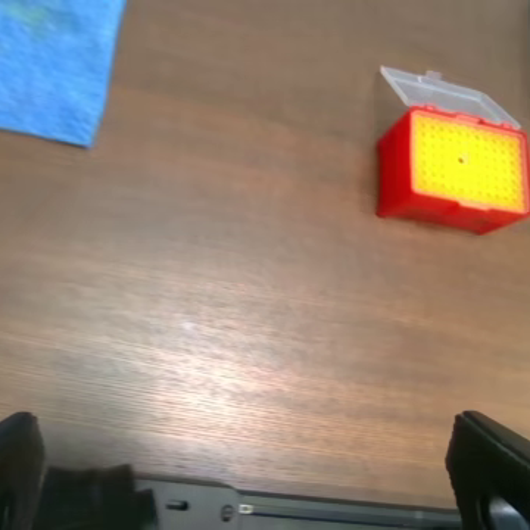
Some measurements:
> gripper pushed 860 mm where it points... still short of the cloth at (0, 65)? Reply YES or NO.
NO.
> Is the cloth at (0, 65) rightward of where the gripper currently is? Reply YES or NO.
NO.
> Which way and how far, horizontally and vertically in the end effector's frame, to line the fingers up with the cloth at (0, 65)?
218 mm to the left; 47 mm up.
